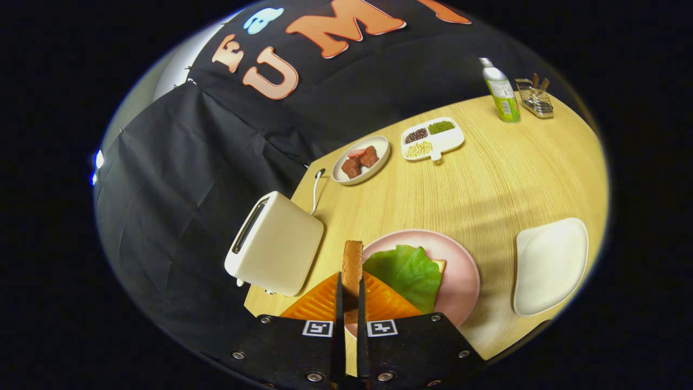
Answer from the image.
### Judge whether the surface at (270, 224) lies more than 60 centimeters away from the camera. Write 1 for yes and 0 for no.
0

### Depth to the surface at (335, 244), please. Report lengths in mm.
Maybe 375 millimeters.

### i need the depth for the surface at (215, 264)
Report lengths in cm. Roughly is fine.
Depth: 64 centimeters.

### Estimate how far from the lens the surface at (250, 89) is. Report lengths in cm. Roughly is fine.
The depth is 65 centimeters.

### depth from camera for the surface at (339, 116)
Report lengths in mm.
Roughly 722 millimeters from the viewpoint.

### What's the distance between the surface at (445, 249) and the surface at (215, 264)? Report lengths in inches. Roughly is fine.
About 38 inches apart.

